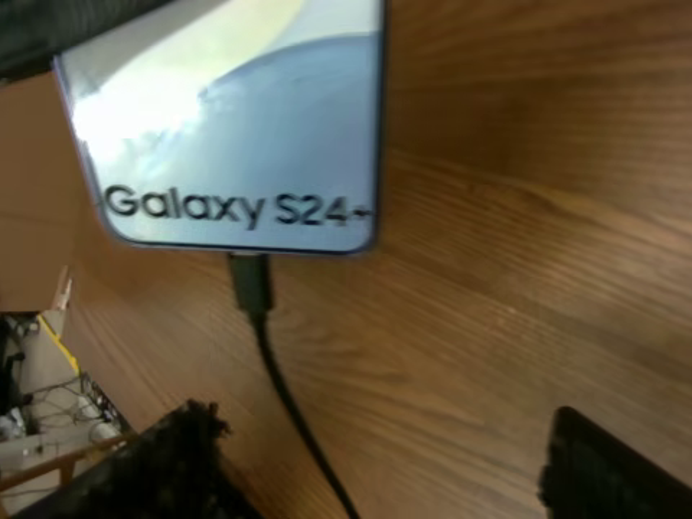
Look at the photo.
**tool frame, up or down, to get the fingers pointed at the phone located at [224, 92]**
Up.

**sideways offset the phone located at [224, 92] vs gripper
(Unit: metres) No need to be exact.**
Left 0.04 metres.

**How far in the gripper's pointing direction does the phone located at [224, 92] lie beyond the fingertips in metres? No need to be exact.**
0.04 metres.

